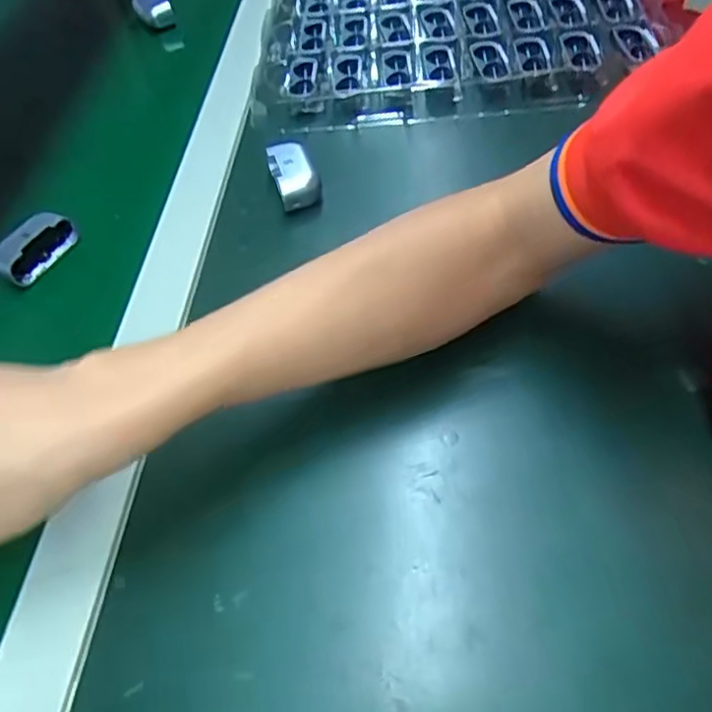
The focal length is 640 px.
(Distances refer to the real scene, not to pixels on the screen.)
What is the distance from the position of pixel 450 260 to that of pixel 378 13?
395 mm

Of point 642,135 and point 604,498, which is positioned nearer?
point 642,135

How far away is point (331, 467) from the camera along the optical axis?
1.106ft

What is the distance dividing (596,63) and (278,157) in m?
0.27

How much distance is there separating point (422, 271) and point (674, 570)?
7.48 inches

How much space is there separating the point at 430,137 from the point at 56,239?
0.976ft

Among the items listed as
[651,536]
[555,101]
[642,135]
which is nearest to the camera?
[642,135]

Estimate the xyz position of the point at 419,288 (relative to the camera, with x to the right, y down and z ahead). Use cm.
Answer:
(3.1, -3.3, 31.4)

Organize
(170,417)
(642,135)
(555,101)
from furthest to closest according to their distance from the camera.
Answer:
1. (555,101)
2. (170,417)
3. (642,135)

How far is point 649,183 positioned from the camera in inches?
10.03

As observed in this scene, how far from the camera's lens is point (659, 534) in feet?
1.04

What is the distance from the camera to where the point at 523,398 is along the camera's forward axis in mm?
351

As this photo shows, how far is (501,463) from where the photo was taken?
34.3 centimetres

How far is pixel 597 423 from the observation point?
1.125 feet

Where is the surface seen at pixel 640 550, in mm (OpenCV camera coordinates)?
(142, 97, 317)

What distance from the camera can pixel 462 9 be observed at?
1.904 feet

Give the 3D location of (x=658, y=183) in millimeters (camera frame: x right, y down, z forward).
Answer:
(121, -69, 254)

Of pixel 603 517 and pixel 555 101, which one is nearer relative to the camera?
pixel 603 517

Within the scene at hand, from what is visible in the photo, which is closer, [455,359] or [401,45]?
[455,359]

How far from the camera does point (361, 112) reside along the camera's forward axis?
51.8 cm

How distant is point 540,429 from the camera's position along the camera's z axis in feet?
1.14

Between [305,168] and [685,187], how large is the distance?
272 millimetres

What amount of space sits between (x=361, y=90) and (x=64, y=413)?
14.62 inches
